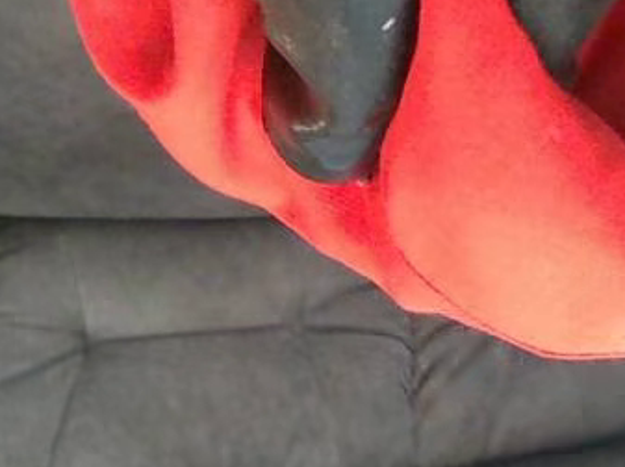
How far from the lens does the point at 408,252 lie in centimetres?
8.5

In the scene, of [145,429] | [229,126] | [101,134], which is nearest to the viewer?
[229,126]

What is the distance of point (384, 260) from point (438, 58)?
0.041m

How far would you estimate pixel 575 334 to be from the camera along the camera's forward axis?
8.0 cm

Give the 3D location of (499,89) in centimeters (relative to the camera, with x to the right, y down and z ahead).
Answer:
(1.6, -1.2, 6.1)

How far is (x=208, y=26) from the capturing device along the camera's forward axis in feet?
0.283

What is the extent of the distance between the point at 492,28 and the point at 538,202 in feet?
0.057

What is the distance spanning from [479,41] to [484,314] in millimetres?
39

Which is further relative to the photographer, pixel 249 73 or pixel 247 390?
pixel 247 390

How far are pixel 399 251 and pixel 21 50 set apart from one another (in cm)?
54.5

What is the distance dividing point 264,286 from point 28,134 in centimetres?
31.8

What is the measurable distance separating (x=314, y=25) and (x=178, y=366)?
2.650ft

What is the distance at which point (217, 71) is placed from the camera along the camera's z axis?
9.1cm

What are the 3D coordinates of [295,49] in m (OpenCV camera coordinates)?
(-0.001, -0.016, 0.065)

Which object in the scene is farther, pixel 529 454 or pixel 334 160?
pixel 529 454

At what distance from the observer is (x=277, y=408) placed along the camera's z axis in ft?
2.843

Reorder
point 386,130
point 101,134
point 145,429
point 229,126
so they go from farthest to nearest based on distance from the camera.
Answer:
point 145,429, point 101,134, point 229,126, point 386,130

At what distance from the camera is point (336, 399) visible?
893mm

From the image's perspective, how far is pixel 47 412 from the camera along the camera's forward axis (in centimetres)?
79.3

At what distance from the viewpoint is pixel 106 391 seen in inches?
32.03

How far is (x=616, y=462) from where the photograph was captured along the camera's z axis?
3.120 feet

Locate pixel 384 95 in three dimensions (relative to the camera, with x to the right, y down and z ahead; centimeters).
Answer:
(0.7, -1.3, 6.7)
